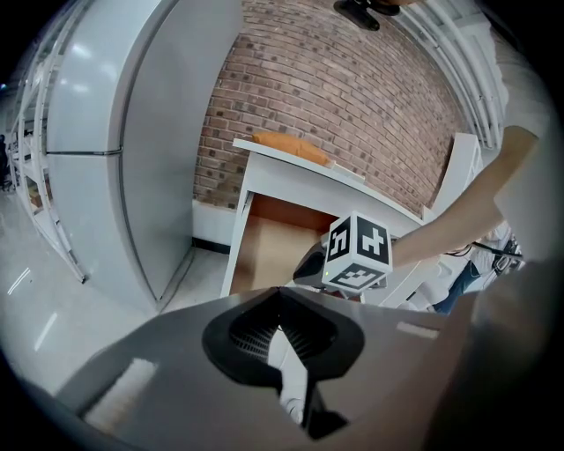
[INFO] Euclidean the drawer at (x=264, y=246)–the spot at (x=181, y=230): 623 mm
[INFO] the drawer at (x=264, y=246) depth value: 366 mm
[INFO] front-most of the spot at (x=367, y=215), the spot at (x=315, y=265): The spot at (x=315, y=265)
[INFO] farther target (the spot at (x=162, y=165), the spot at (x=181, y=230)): The spot at (x=181, y=230)
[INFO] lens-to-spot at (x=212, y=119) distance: 584 mm
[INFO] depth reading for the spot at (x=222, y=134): 634 mm
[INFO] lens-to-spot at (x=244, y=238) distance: 360 mm
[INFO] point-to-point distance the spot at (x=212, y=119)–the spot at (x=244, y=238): 720 mm
